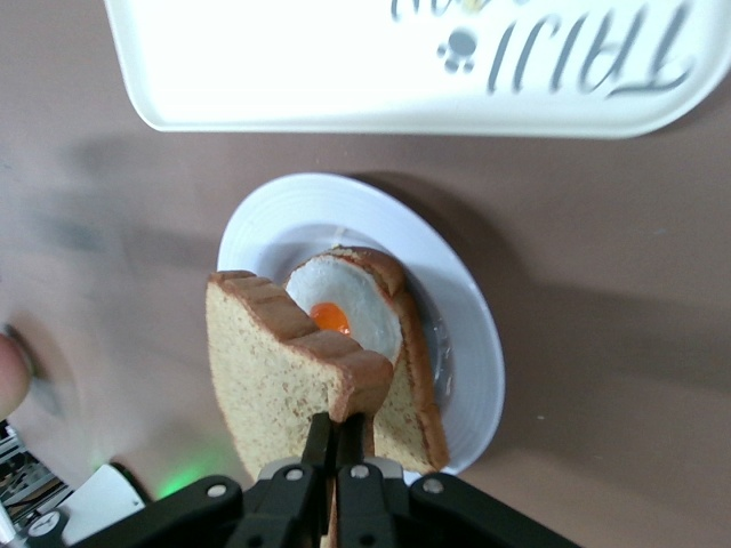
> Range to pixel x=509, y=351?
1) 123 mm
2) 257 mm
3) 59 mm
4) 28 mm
2)
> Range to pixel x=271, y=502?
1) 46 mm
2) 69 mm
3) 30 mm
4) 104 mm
4)
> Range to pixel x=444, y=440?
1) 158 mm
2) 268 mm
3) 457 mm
2)
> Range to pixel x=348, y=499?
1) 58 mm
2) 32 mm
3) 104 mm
3)
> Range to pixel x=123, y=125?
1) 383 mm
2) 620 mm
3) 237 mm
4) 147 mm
1)
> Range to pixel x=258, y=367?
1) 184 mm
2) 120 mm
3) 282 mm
1)
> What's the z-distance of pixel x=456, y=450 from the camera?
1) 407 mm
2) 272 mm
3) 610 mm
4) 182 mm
2)
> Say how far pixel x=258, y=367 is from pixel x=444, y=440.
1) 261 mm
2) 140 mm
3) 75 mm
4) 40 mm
2)
